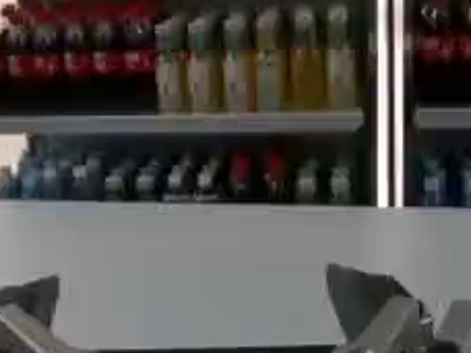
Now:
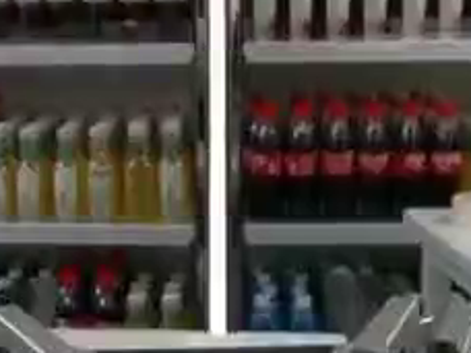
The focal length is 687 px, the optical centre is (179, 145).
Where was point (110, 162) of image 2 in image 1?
[277, 52]
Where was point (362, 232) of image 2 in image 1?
out of view
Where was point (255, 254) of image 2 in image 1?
[425, 139]
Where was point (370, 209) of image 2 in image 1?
out of view
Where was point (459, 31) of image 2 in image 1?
out of view
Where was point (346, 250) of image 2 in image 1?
out of view
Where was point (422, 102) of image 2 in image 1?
out of view
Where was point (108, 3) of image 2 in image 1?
out of view
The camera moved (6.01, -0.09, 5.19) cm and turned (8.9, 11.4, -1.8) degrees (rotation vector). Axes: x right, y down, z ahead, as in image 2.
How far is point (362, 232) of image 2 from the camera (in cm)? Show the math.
In image 1: out of view, so can't triangulate
Depth by eye ≈ 133.2 cm
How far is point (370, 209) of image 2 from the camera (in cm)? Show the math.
In image 1: out of view, so can't triangulate
Depth by eye ≈ 136.1 cm
